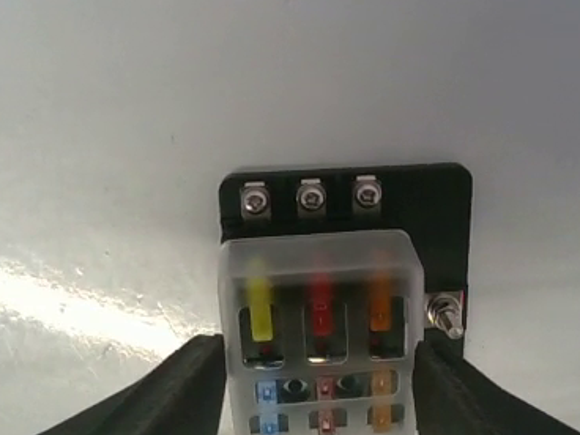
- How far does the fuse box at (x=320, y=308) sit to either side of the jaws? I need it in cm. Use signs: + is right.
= +0.3
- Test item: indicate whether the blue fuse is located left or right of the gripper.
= left
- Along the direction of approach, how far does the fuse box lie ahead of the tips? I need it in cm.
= 1.0
